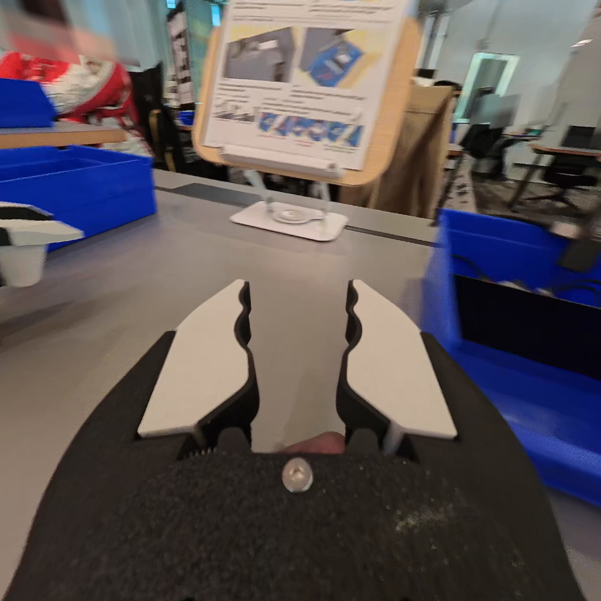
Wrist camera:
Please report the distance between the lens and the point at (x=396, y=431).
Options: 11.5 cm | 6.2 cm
6.2 cm

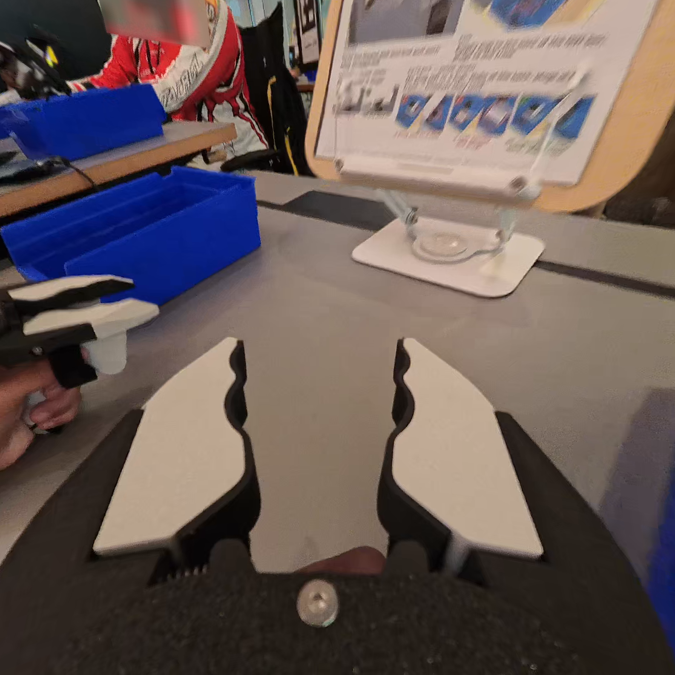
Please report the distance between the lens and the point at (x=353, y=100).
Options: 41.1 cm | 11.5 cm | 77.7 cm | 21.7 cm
41.1 cm

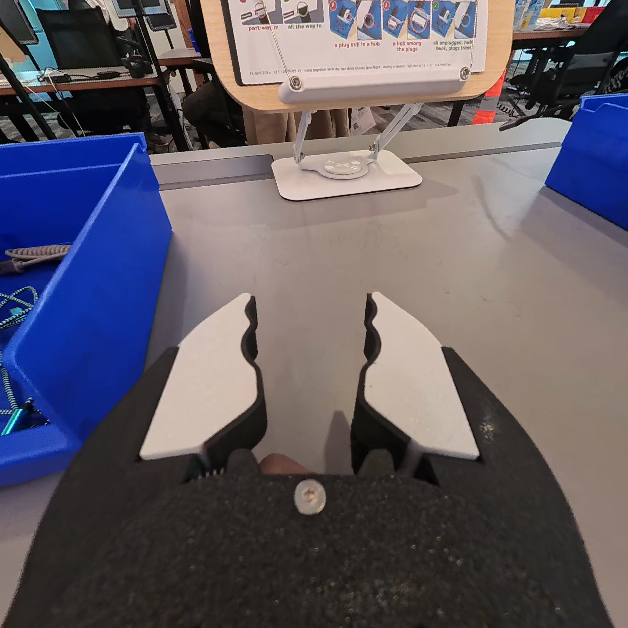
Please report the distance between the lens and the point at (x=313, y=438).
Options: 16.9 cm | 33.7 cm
16.9 cm

